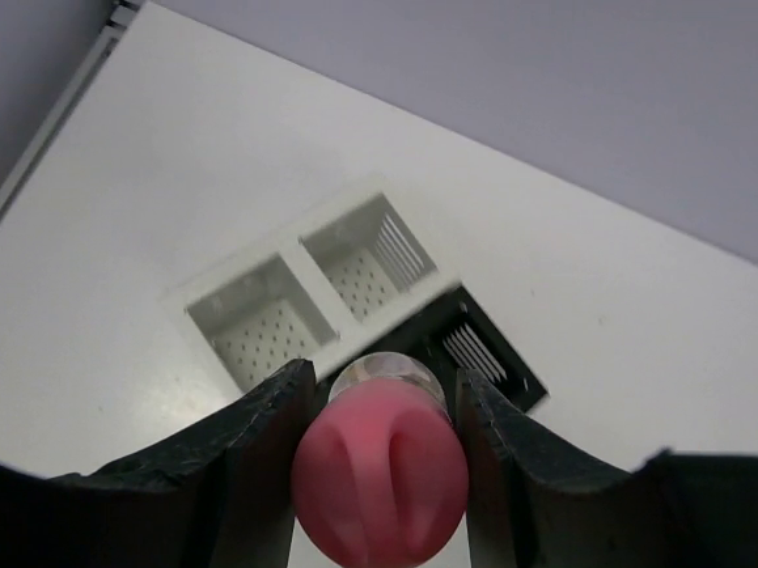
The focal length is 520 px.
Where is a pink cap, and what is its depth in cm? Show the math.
Location: (380, 471)
Edges: (337, 397), (420, 563)
Apparent span = sqrt((420 - 337)^2 + (563 - 397)^2) = 186 px
Actual span ≈ 3.6 cm
Depth = focal length * actual span / apparent span = 520 * 3.6 / 186 = 10.1 cm
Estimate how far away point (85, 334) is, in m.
0.446
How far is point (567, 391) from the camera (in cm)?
52.6
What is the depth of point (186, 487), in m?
0.066
